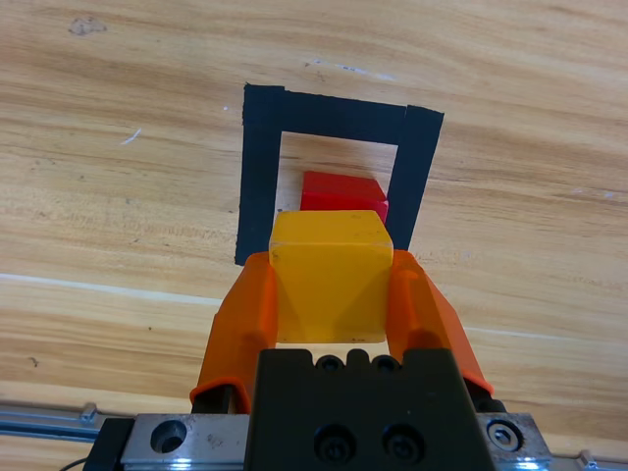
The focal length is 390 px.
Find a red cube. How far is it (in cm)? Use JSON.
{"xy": [328, 191], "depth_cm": 17.8}
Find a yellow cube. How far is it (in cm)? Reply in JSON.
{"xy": [330, 255], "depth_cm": 12.8}
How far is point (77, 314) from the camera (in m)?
0.253
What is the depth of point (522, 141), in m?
0.204
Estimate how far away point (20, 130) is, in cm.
20.2
